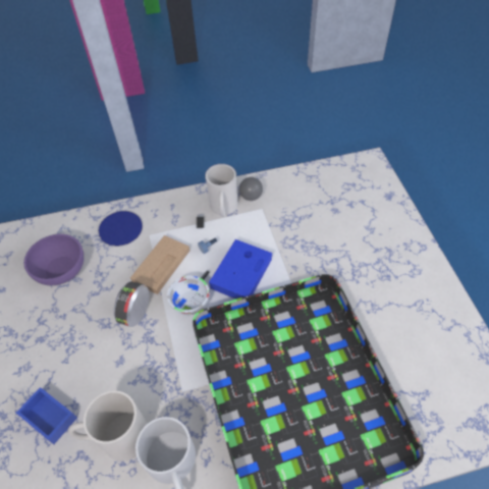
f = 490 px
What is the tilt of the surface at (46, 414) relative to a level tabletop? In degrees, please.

0°

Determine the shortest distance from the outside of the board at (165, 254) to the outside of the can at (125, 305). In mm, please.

16mm

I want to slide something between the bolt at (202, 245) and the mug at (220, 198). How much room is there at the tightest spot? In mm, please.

50mm

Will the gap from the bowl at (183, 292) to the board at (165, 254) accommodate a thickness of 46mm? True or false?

false

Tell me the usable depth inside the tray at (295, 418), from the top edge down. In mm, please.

42mm

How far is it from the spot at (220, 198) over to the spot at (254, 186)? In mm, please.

102mm

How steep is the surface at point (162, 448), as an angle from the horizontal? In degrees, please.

0°

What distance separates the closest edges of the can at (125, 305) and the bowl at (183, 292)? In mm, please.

38mm

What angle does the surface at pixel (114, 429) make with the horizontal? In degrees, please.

1°

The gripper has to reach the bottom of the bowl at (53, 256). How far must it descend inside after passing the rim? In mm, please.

46mm

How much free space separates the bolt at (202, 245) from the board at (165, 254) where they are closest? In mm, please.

18mm

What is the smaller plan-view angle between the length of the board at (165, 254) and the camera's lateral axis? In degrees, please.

61°

